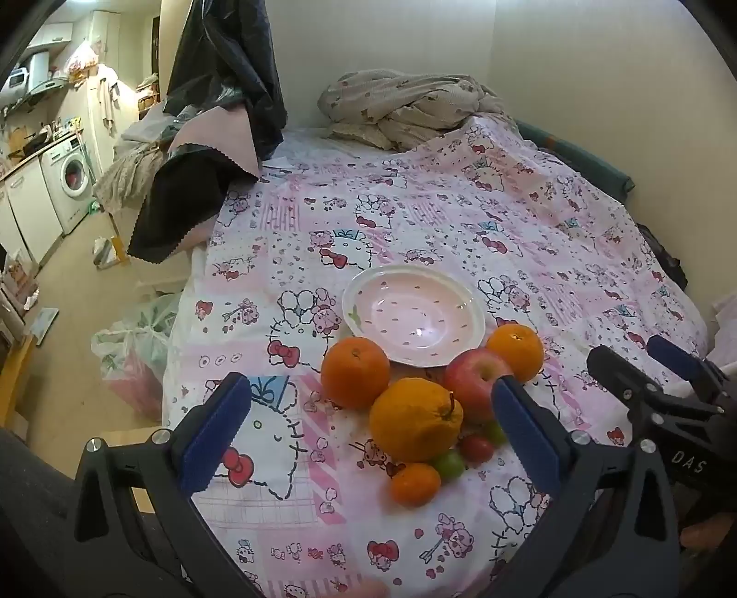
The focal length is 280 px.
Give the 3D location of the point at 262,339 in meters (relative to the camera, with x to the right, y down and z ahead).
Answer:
(-0.136, 0.057, 0.338)

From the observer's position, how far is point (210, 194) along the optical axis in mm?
468

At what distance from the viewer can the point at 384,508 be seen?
20.4cm

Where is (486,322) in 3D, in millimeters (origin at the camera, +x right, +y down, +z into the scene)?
(176, 42, 405)

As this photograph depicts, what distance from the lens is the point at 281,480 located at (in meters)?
0.215

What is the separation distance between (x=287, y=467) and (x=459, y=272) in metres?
0.407

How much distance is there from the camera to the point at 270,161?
0.793m

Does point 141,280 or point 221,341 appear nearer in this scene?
point 221,341

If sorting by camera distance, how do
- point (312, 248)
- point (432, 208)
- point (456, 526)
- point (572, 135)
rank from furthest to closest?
1. point (572, 135)
2. point (432, 208)
3. point (312, 248)
4. point (456, 526)

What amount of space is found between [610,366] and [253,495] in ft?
0.960

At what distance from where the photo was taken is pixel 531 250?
1.827 ft

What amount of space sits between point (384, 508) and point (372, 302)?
0.279m

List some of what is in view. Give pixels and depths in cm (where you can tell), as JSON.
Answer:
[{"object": "small mandarin", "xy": [415, 483], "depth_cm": 19.9}, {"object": "red apple", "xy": [472, 380], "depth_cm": 25.9}, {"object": "washing machine", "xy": [74, 177]}, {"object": "pink strawberry-print plate", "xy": [415, 318], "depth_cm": 40.4}, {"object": "red tomato", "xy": [477, 447], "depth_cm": 24.1}, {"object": "crumpled blanket", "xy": [406, 106], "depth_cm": 94.9}]

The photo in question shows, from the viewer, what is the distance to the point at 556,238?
24.28 inches

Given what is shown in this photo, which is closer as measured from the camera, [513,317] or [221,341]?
[221,341]

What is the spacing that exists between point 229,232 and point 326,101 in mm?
954

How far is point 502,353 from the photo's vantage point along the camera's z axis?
306 millimetres

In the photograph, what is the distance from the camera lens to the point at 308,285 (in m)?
0.421
